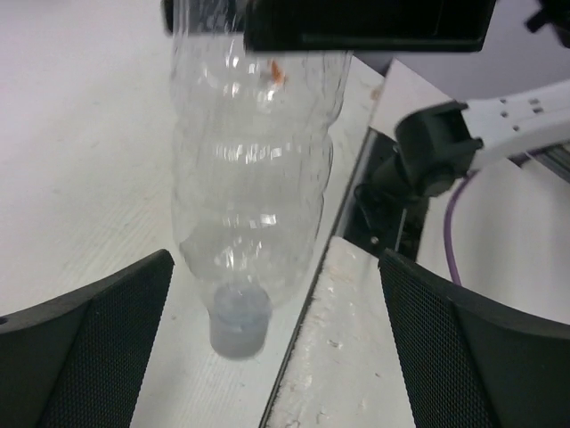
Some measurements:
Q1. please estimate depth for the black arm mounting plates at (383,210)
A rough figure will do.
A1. 0.46 meters

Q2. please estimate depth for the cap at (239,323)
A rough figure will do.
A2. 0.34 meters

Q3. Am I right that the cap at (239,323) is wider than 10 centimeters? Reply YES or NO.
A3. NO

